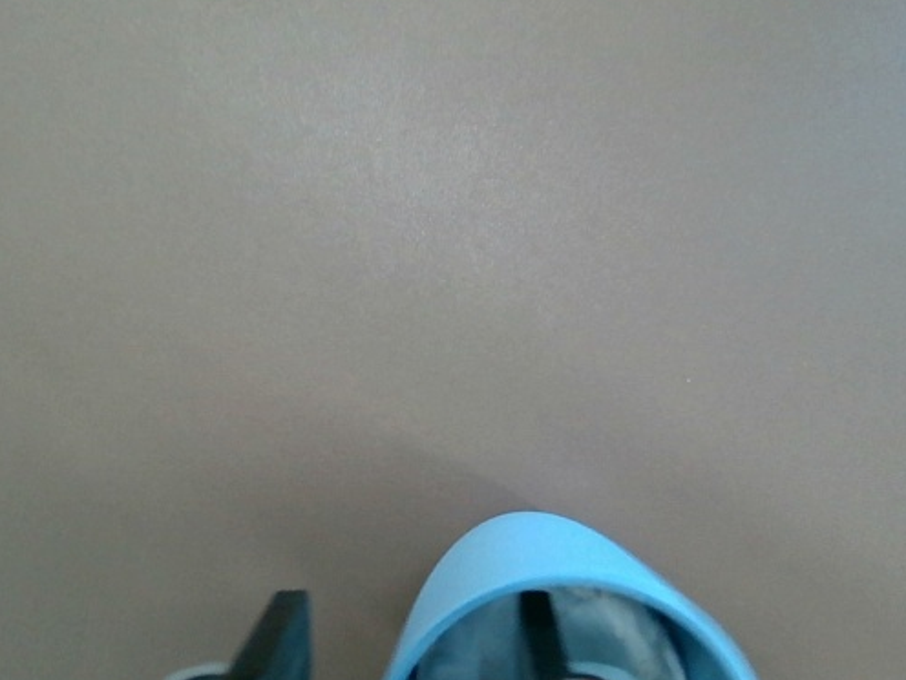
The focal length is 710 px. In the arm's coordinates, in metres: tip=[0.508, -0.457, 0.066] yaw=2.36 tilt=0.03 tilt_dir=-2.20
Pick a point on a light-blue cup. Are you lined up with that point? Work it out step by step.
Light-blue cup: pixel (525, 549)
Going straight down, the gripper lands at: (410, 628)
Error right in the picture ≈ 0.028 m
Error up in the picture ≈ 0.015 m
Picture right, in the arm's axes = (cos(yaw), sin(yaw)) = (cos(2.36), sin(2.36)) = (-0.710, 0.704)
Picture up, in the arm's axes = (-sin(yaw), cos(yaw)) = (-0.704, -0.710)
Move = error right · picture right + error up · picture up = 0.028 · (-0.710, 0.704) + 0.015 · (-0.704, -0.710) = (-0.030, 0.009) m
Target = tip + move = (0.508, -0.457) + (-0.030, 0.009) = (0.478, -0.448) m
Length of the move = √((-0.030)² + 0.009²) = 0.031 m
Lined up (within 0.02 m)? 0.031 ≥ 0.02, so no
